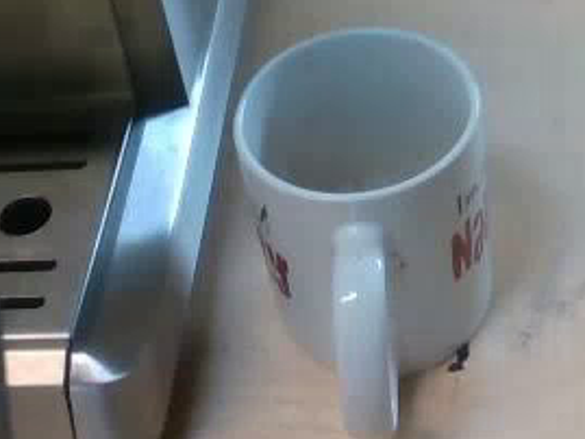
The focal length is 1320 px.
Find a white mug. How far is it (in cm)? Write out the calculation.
Location: (362, 124)
Edge pixels: (336, 34), (419, 367)
Apparent size = sqrt((419 - 336)^2 + (367 - 34)^2) = 343 px
Real size ≈ 12.0 cm
Depth = focal length * real size / apparent size = 1320 * 12.0 / 343 = 46.2 cm
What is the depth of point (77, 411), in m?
0.426
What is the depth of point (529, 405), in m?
0.454
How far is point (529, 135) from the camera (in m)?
0.549
